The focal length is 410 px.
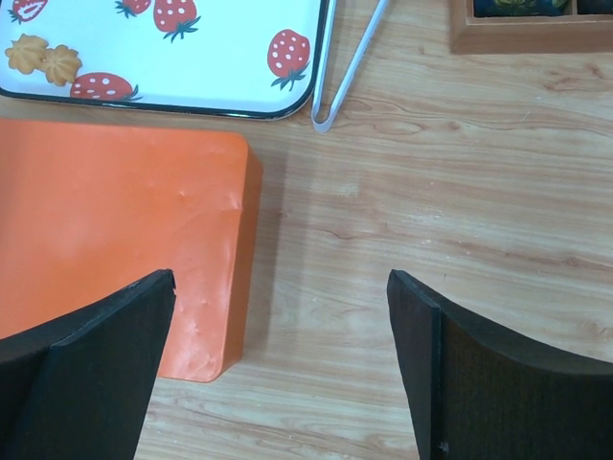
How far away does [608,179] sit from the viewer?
0.377 meters

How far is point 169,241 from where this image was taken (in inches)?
12.84

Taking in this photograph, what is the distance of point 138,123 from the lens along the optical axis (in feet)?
1.357

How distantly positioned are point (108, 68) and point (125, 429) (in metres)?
0.415

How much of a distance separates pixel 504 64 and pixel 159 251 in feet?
1.184

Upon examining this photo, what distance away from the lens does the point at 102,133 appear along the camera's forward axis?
1.124 feet

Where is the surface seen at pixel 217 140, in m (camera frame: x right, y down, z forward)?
(-0.073, -0.073, 0.335)

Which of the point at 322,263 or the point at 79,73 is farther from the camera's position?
the point at 79,73

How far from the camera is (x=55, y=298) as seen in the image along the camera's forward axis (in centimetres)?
32.6

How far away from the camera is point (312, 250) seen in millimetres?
387

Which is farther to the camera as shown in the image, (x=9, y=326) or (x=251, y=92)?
(x=251, y=92)

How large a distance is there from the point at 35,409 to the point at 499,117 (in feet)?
1.368

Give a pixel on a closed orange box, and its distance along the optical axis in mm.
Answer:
(56, 220), 335 mm

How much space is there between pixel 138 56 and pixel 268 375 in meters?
0.346

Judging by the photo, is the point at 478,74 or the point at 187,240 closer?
the point at 187,240

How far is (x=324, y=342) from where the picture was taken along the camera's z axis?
14.77 inches

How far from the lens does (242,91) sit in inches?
16.10

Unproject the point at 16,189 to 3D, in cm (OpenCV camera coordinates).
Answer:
(-24.7, -3.5, 34.2)
